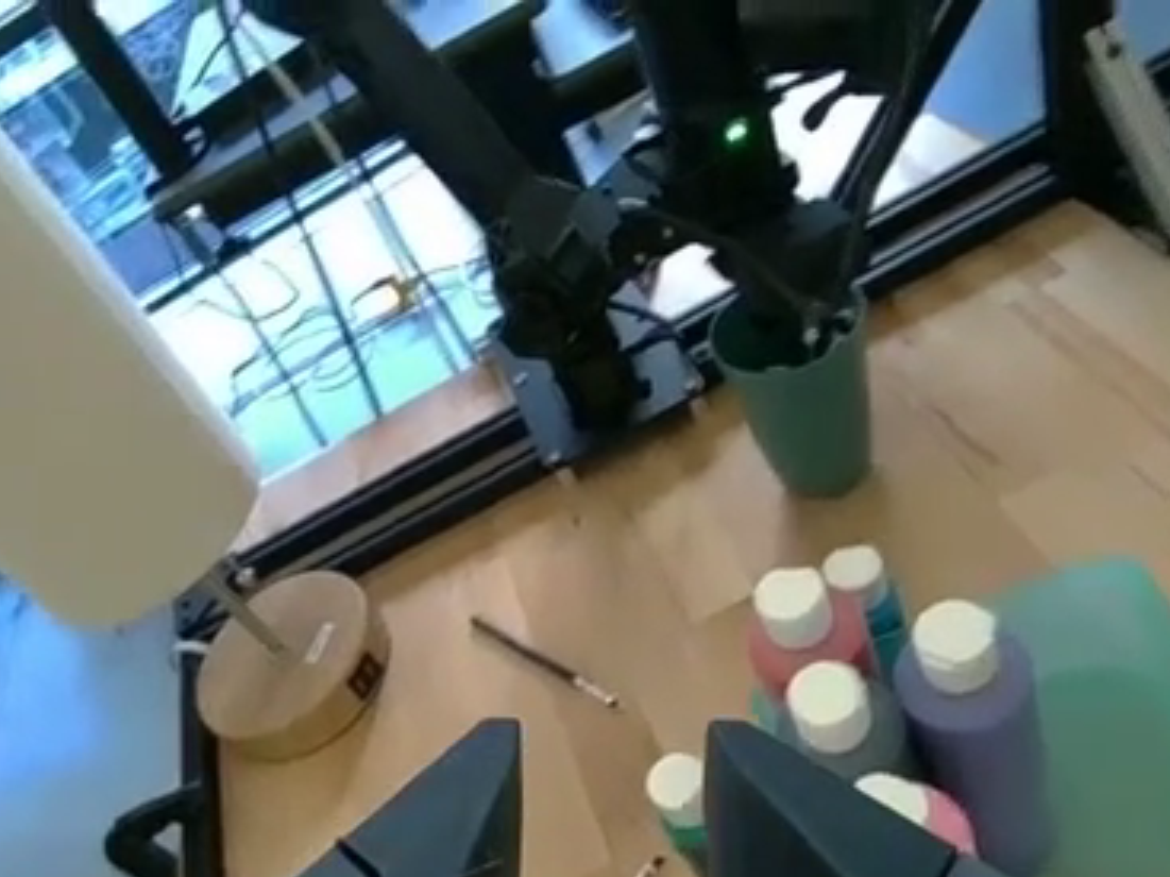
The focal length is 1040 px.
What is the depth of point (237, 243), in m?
1.16
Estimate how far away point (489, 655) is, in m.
0.68
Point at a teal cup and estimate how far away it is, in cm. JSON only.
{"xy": [804, 393], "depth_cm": 57.2}
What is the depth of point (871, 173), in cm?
66.3
